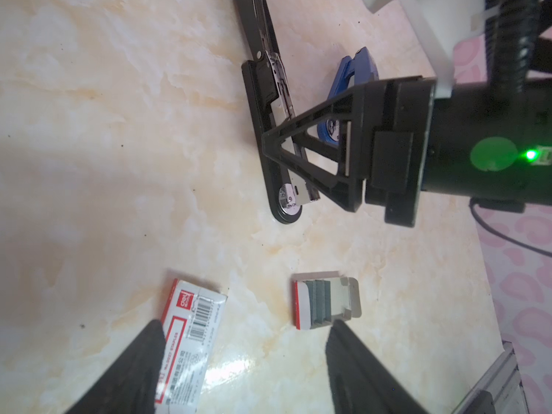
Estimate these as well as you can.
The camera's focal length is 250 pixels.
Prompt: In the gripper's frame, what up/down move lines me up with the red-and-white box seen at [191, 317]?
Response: Down by 5.4 cm

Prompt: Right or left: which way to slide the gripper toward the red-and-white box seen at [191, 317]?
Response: Left

